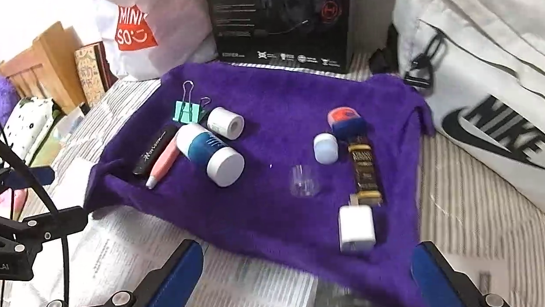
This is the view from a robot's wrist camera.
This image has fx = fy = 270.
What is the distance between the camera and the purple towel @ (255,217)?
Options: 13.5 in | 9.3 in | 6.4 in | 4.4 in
9.3 in
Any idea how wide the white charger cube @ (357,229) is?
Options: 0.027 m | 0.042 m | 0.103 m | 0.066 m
0.027 m
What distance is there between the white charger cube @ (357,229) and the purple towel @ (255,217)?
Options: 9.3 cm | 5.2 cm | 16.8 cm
9.3 cm
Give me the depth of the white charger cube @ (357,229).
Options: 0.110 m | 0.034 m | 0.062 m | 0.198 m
0.198 m
